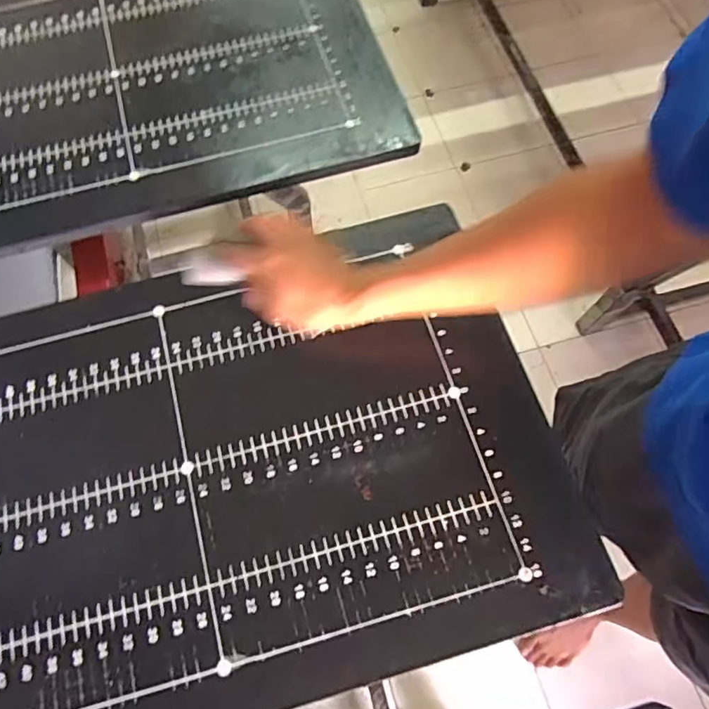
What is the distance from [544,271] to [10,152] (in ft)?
1.949

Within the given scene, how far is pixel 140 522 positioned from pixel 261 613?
0.128m

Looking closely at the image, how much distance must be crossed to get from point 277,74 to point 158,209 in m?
0.228

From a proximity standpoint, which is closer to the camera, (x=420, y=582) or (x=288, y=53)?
(x=420, y=582)

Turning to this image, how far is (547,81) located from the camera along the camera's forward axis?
1.919 metres

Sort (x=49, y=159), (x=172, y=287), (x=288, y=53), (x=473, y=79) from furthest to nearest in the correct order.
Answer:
(x=473, y=79) > (x=288, y=53) > (x=49, y=159) > (x=172, y=287)

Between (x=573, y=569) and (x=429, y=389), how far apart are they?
185 millimetres

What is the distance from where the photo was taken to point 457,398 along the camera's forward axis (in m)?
0.497

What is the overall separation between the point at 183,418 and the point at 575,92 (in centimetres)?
193.1

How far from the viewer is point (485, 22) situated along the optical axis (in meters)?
2.018

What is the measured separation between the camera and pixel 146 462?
0.467m

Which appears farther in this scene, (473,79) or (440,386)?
(473,79)

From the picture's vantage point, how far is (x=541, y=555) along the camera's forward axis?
0.454m

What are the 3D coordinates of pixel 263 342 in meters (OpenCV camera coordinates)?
(-0.089, -0.011, 0.511)

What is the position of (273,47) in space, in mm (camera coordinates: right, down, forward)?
(-102, -386, 662)

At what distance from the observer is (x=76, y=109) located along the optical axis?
615 mm

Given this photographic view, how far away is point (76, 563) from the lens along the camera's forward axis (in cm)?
43.4

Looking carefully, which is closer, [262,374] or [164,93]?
[262,374]

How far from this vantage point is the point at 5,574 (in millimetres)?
429

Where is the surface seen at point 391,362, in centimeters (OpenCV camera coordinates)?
(3.4, 0.7, 51.2)

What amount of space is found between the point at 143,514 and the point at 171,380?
0.398ft

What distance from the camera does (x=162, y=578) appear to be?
432 millimetres

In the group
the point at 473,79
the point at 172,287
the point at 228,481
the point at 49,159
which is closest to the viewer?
the point at 228,481
